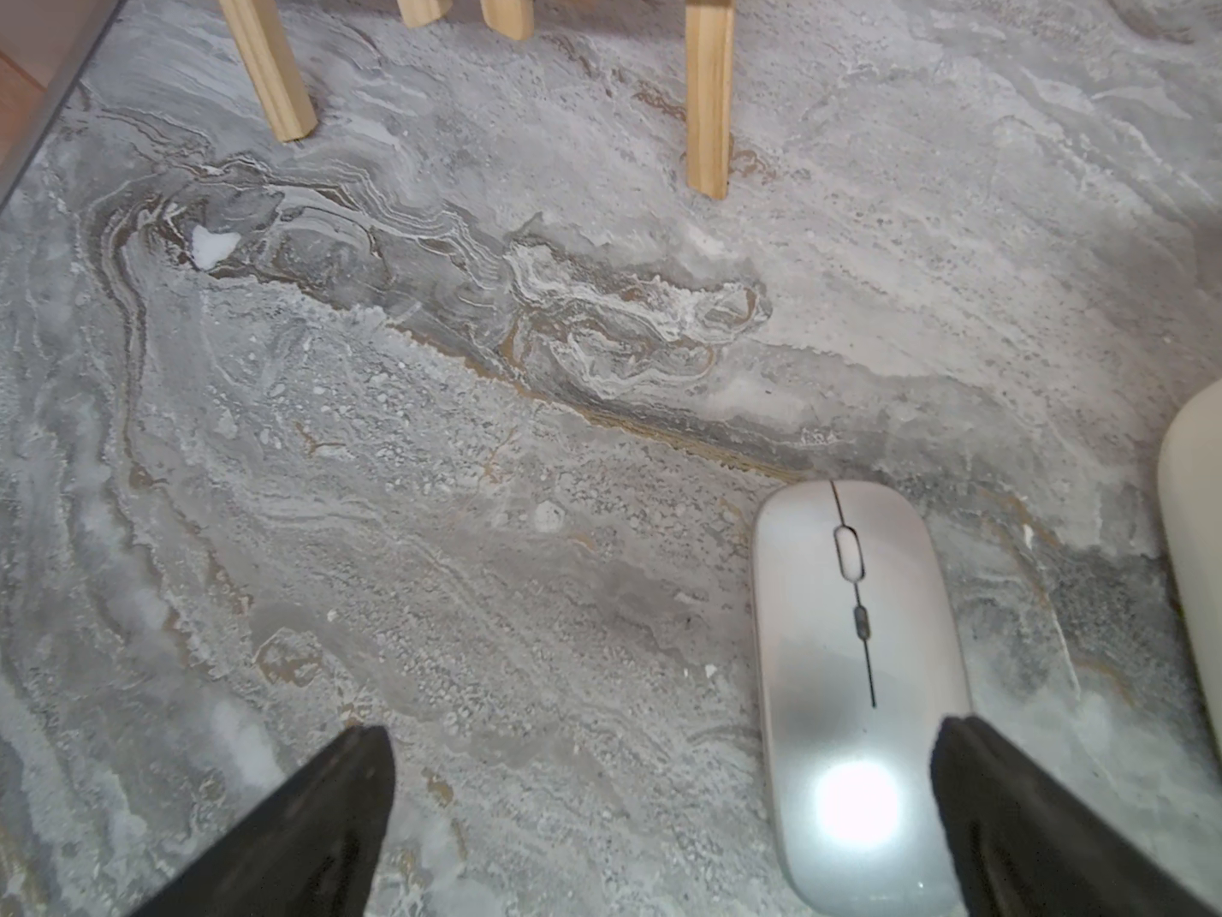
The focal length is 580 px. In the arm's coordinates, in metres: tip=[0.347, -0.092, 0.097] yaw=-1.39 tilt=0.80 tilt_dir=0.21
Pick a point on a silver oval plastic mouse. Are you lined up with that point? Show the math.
Silver oval plastic mouse: pixel (863, 675)
Spot straight below the gripper: (673, 687)
Offset right in the picture ~ 0.051 m
Offset up in the picture ~ 0.005 m
Picture right, in the arm's axes = (cos(yaw), sin(yaw)) = (cos(-1.39), sin(-1.39)) = (0.180, -0.984)
Picture up, in the arm's axes = (-sin(yaw), cos(yaw)) = (0.984, 0.180)
Move = offset right * picture right + offset up * picture up = 0.051 * (0.180, -0.984) + 0.005 * (0.984, 0.180) = (0.014, -0.049) m
Goal = tip + move = (0.347, -0.092) + (0.014, -0.049) = (0.361, -0.141) m
Distance to move = sqrt(0.014**2 + (-0.049)**2) = 0.051 m
Lined up (within 0.02 m)? 0.051 >= 0.02, so no
